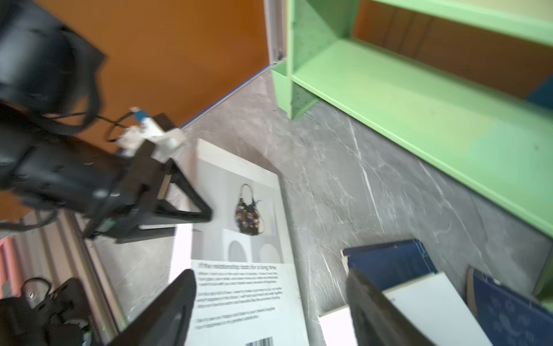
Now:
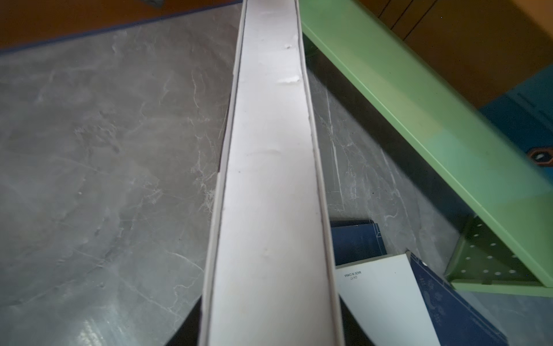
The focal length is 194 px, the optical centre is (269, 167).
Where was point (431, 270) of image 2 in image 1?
[509, 289]
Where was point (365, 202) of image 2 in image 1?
[408, 220]
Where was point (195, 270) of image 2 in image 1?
hidden
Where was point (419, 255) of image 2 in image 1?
[489, 272]
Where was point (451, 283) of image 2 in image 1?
[542, 303]
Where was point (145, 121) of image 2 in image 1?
hidden
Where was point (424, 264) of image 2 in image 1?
[497, 282]
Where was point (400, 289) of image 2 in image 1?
[448, 310]
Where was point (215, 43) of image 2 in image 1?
[249, 112]
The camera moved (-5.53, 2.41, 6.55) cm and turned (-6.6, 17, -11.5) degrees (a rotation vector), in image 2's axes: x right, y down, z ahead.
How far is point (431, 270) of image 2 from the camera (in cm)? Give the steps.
In image 1: (509, 289)
Lens distortion: small, but non-square pixels can throw off triangulation
Estimated depth: about 31.7 cm
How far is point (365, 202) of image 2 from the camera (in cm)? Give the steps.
In image 1: (408, 220)
Lens distortion: small
With the camera's turn undone = (408, 220) rotated by (6.6, -17, 11.5) degrees = (324, 208)
Disparity in x = 324 - 365 = -41 px
Pixels from centre = 324 - 269 = 55 px
Depth = (focal length * move right - pixels from centre * move ahead) / disparity = (194 * (-5.53) - 55 * 6.55) / (-41) = (-1072.82 - 360.25) / (-41) = -1433.07 / (-41) = 35.0 cm
